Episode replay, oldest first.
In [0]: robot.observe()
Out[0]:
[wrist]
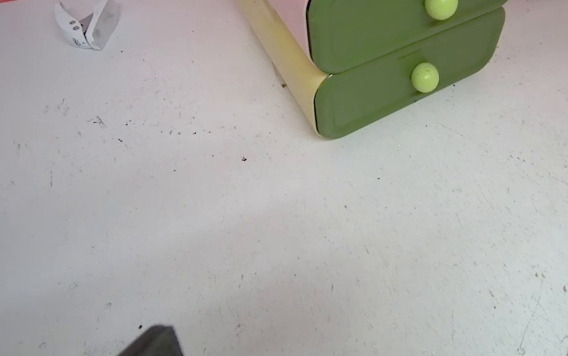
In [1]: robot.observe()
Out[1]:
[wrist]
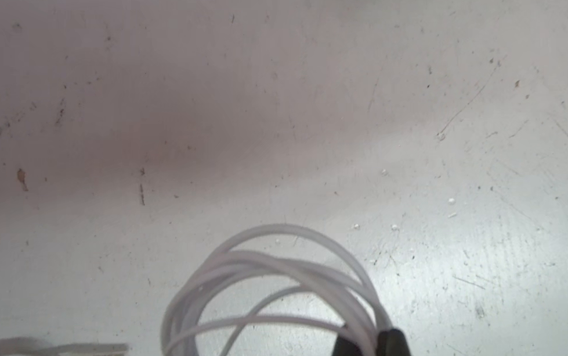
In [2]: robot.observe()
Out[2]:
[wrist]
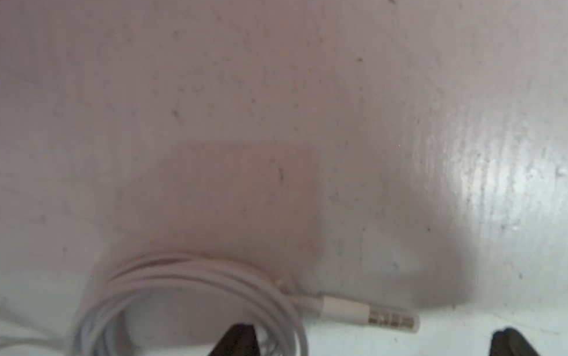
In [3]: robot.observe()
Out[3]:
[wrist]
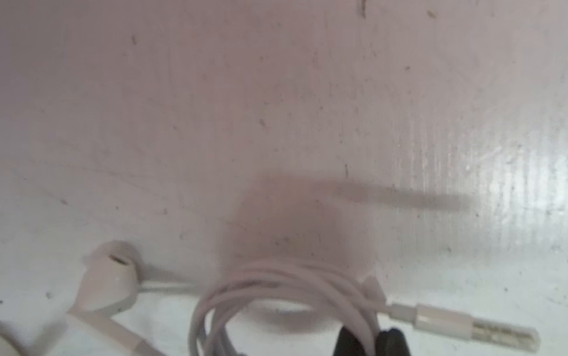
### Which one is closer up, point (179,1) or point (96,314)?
Point (179,1)

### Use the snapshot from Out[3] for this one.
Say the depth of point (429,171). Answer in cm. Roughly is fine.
10 cm

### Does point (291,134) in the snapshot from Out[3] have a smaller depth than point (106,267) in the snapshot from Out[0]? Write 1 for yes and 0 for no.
1

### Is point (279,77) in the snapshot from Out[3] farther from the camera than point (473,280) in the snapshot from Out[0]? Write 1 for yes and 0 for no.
0

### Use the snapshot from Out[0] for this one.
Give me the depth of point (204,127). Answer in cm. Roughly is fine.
37 cm

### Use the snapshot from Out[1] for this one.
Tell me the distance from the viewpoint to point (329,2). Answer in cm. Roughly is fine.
21 cm

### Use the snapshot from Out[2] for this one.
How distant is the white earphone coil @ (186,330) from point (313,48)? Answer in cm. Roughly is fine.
7 cm

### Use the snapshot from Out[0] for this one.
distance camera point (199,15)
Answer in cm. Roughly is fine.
46 cm

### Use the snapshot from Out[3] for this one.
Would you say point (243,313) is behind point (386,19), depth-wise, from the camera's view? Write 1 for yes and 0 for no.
1

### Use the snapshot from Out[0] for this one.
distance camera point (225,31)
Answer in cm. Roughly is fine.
44 cm

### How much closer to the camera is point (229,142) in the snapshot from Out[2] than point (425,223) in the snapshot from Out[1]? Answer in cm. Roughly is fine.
13 cm

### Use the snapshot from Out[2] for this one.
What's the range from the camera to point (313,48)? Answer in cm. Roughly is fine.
8 cm

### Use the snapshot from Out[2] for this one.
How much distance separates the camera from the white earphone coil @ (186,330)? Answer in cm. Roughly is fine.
11 cm

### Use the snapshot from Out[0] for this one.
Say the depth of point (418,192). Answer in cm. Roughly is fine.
30 cm

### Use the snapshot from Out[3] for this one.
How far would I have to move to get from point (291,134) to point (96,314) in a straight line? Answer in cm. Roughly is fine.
8 cm

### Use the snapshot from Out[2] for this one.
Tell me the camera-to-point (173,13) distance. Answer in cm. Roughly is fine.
8 cm

